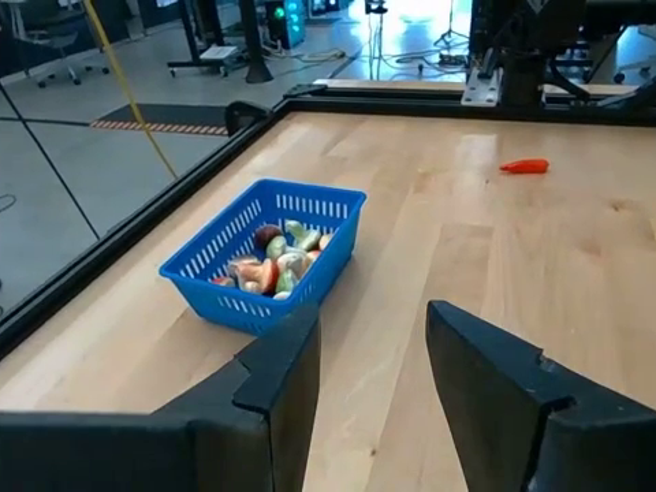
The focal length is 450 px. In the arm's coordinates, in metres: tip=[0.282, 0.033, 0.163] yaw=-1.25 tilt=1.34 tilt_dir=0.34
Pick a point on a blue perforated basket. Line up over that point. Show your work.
Blue perforated basket: pixel (272, 202)
Spot straight below the gripper: below the picture
Gap right in the picture ≈ -0.078 m
Gap up in the picture ≈ 0.306 m
Picture right, in the arm's axes = (cos(yaw), sin(yaw)) = (cos(-1.25), sin(-1.25)) = (0.315, -0.949)
Picture up, in the arm's axes = (-sin(yaw), cos(yaw)) = (0.949, 0.315)
Move = gap right × picture right + gap up × picture up = -0.078 × (0.315, -0.949) + 0.306 × (0.949, 0.315) = (0.266, 0.170) m
Goal = tip + move = (0.282, 0.033) + (0.266, 0.170) = (0.548, 0.203) m
Distance to move = √(0.266² + 0.170²) = 0.316 m
Lined up before the move (within 0.02 m)? 0.316 ≥ 0.02, so no
